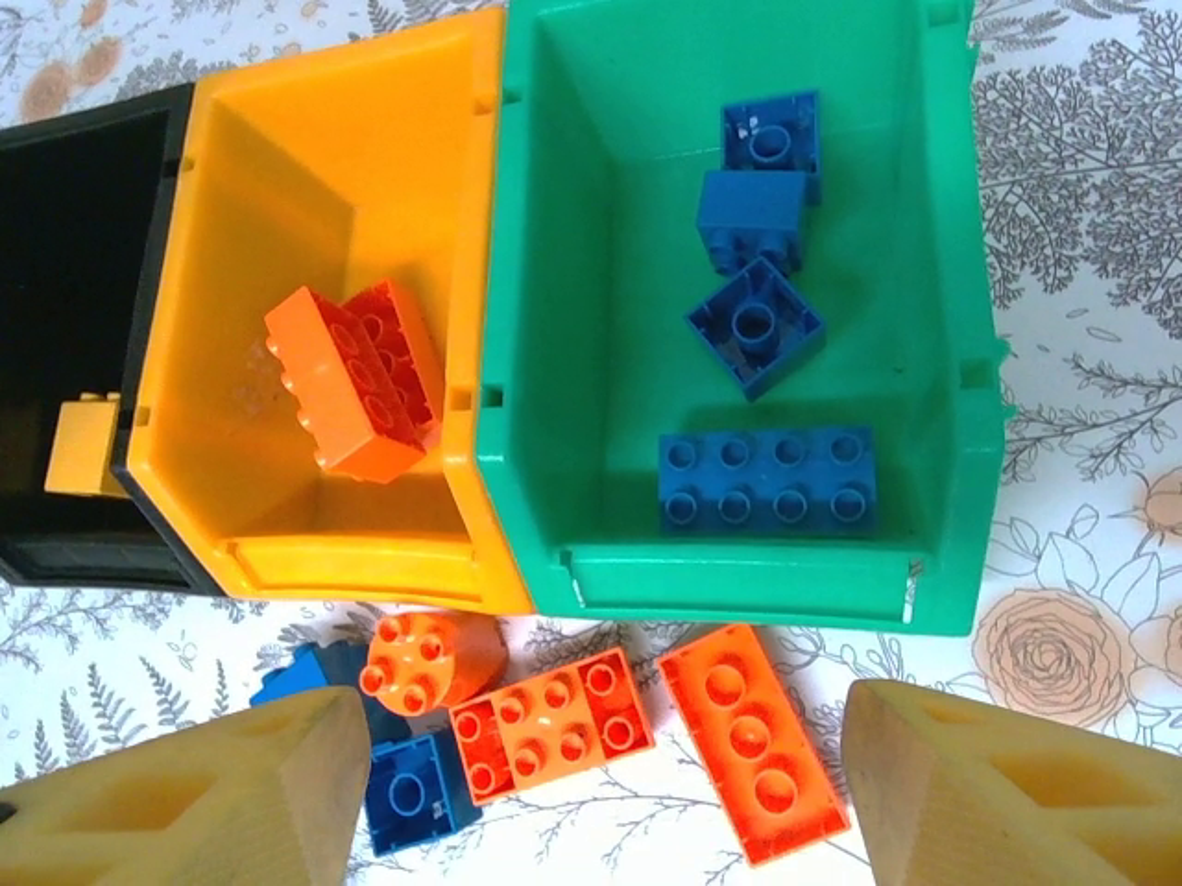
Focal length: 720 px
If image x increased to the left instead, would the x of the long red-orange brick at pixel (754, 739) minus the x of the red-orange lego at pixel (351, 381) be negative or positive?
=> negative
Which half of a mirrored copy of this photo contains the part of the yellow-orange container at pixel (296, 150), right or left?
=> right
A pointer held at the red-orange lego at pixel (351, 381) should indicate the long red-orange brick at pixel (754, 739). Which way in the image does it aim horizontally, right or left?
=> right
